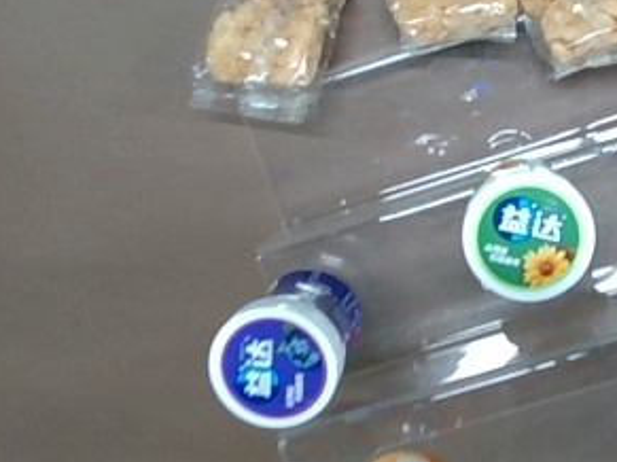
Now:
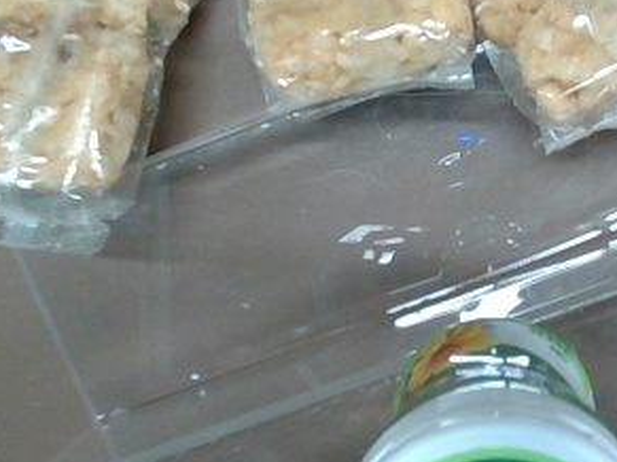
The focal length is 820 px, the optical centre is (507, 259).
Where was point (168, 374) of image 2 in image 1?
[327, 200]
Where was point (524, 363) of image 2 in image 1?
[540, 166]
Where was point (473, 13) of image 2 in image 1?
out of view
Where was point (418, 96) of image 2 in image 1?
[482, 44]
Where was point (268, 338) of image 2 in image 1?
[382, 185]
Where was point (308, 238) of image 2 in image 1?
[410, 126]
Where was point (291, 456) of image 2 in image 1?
[391, 259]
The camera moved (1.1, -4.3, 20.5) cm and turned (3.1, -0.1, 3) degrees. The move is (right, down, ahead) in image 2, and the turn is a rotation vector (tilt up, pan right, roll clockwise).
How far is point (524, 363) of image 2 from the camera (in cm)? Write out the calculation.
Same point in image 1: (540, 166)
Lens distortion: small
With the camera's turn undone = (540, 166) rotated by (-3.1, 0.1, -3) degrees = (538, 209)
Disparity in y = 209 − 363 = -154 px
Pixels from centre = 209 − 259 = -50 px
Depth = (focal length × move down − pixels from centre × move ahead) / disparity = (820 × (-4.3) − (-50) × 20.5) / (-154) = (-3526 − (-1025)) / (-154) = -2501 / (-154) = 16.2 cm
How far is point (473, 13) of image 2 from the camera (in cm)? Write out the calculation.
Same point in image 1: out of view, so can't triangulate
Depth by eye ≈ 25.3 cm
